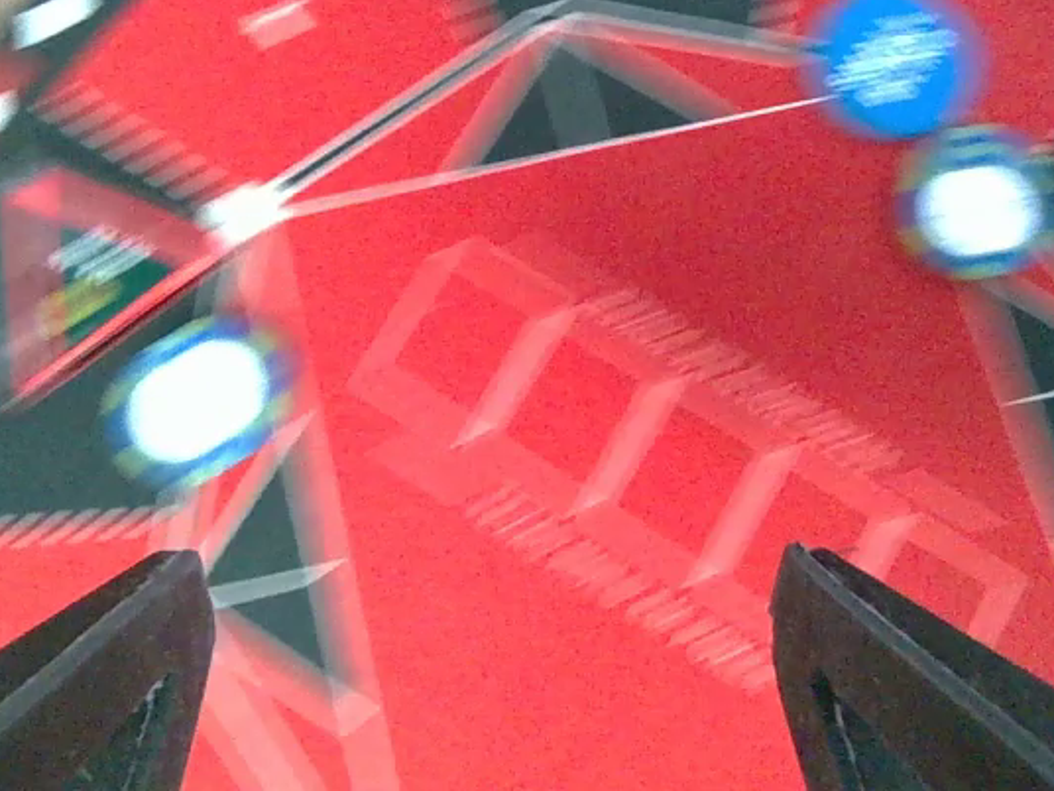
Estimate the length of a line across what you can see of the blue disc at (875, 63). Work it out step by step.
Real span ≈ 5.4 cm
Edge pixels: (813, 63), (980, 63)
Span in pixels = 980 - 813 = 167 px
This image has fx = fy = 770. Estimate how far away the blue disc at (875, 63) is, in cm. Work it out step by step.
Depth = focal length × real span / span in pixels = 770 × 5.4 / 167 = 24.9 cm
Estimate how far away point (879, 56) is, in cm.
23.6
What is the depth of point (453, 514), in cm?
21.3
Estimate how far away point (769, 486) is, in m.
0.216
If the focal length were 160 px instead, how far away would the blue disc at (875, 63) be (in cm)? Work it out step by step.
Depth = focal length × real span / span in pixels = 160 × 5.4 / 167 = 5.2 cm
